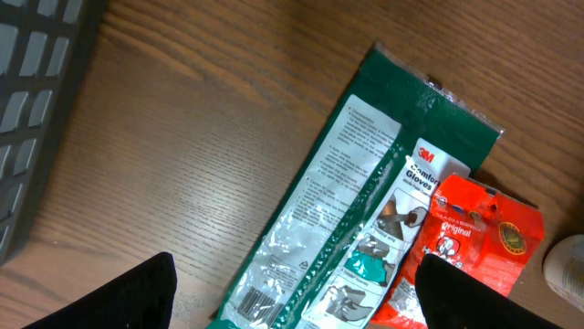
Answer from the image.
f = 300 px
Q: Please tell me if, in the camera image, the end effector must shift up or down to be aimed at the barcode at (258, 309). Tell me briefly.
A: Shift down.
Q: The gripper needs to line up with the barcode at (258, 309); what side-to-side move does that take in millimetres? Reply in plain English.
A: 33mm to the left to line up with the barcode at (258, 309).
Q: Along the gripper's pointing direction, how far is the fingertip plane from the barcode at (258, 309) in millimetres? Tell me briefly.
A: Roughly 120mm ahead of the tips.
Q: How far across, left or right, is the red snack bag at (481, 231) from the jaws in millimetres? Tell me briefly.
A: It's 159mm to the right.
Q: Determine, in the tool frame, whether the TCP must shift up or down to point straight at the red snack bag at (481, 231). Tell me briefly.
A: You'd move down.
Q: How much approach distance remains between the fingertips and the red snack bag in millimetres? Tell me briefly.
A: I'd say 129mm.
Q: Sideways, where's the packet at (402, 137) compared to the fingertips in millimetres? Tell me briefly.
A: Looks like 92mm to the right.
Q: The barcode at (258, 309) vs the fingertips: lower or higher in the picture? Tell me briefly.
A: The barcode at (258, 309) is lower in the picture.
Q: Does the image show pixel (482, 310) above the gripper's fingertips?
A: No.
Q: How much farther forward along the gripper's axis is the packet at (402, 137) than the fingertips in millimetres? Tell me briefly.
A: 165mm ahead.
